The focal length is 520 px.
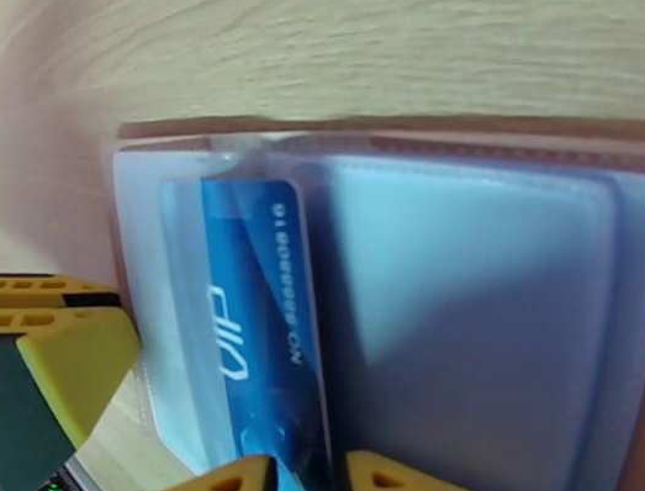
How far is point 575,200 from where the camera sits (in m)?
0.062

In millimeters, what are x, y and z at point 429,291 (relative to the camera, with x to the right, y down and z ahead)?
(17, 7, 79)

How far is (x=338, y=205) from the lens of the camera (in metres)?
0.088

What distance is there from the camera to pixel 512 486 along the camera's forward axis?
0.242ft

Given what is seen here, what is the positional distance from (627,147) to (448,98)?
2.8 cm

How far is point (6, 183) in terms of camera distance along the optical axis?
28.6 centimetres

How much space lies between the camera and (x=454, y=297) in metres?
0.076

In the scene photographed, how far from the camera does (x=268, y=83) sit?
100mm

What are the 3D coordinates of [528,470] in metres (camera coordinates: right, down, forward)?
(0.033, 0.036, 0.071)

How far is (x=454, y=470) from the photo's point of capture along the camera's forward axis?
0.268 ft

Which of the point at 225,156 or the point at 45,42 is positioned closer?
the point at 225,156

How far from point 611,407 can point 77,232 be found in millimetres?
195

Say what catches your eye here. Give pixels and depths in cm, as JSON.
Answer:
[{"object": "blue credit card", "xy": [267, 322], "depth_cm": 9.2}]

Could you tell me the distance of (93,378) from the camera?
13.1 centimetres

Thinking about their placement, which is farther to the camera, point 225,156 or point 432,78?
point 225,156

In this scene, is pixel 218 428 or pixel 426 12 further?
pixel 218 428

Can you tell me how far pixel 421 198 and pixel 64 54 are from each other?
0.169 meters

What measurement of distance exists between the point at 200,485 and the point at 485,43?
81 millimetres
